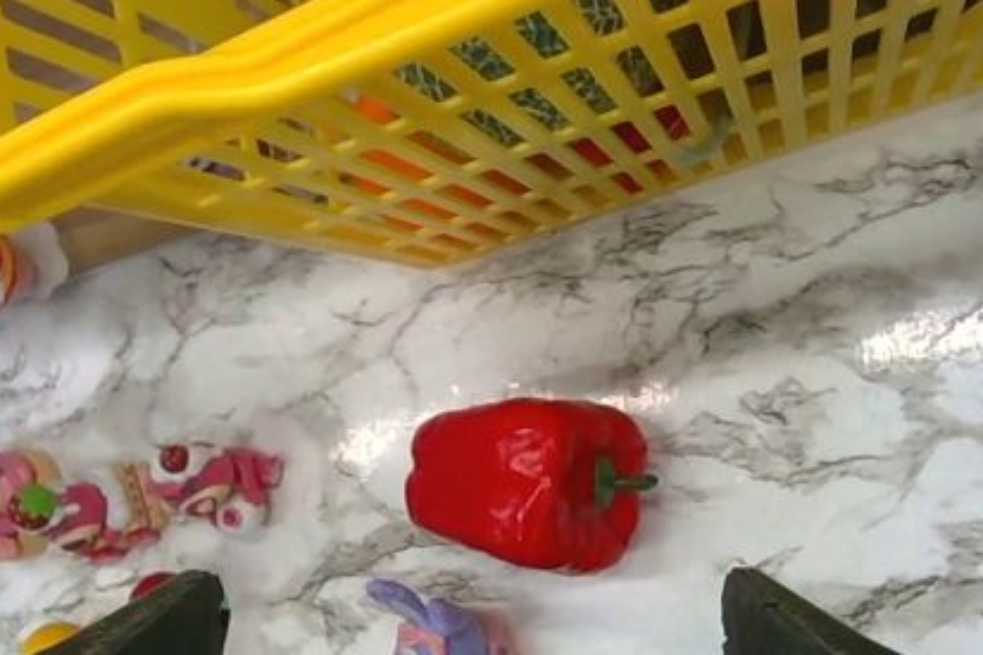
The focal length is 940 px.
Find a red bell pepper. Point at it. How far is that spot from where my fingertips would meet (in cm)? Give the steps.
Where the fingertips would meet: pixel (467, 593), depth ≈ 14.9 cm
Red bell pepper: pixel (534, 482), depth ≈ 33.9 cm
Forward = object depth − fingertip depth = 33.9 − 14.9 = 19.0 cm
Right of the fingertips ≈ 1.6 cm
Down from the fingertips ≈ -1.5 cm
Total distance = √(forward² + right² + down²) = √(19.0² + 1.6² + (-1.5)²) = 19.1 cm
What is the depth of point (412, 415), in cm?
43.6
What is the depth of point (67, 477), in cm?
51.3
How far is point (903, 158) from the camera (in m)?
0.359
